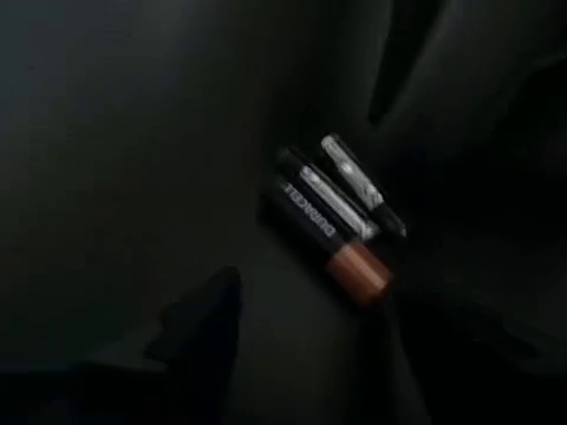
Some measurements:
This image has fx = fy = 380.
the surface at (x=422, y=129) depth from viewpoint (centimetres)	16.0
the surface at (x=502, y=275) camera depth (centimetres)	13.0
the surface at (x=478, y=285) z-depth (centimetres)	12.7
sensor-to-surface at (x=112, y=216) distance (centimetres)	12.1
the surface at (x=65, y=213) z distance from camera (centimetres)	12.0
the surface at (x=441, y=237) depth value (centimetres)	13.4
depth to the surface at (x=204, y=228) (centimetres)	12.3
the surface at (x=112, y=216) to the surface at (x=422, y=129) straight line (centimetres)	12.4
